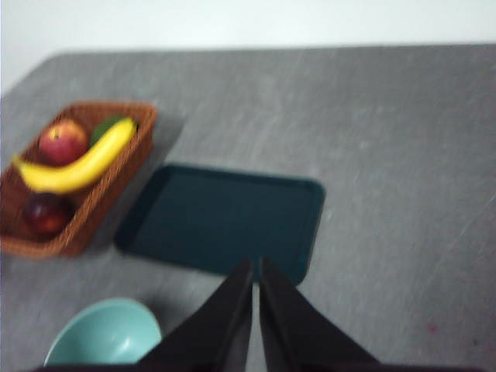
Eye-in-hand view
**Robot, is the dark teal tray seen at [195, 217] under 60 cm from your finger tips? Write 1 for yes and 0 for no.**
1

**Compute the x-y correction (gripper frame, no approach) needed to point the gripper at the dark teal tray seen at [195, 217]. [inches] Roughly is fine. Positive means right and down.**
[-3, 6]

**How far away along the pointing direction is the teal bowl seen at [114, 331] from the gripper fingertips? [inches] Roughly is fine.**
8

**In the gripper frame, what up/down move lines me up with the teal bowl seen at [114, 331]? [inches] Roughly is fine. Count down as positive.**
9

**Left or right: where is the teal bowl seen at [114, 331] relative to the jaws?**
left

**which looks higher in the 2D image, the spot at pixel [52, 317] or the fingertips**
the fingertips

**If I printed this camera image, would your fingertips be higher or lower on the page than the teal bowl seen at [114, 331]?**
higher

